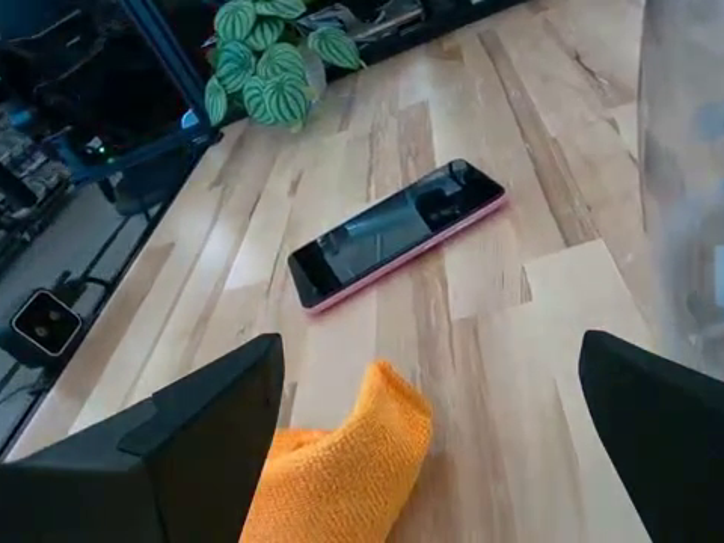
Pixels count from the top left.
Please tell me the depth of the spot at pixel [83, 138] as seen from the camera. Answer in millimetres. 848 millimetres.
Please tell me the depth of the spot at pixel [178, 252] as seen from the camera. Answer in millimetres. 487 millimetres.
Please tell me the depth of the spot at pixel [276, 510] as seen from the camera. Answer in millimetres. 184 millimetres.
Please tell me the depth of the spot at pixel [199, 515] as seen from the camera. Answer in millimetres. 70 millimetres.
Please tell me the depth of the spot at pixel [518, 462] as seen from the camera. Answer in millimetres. 201 millimetres.
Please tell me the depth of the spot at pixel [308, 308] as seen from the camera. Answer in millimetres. 326 millimetres.
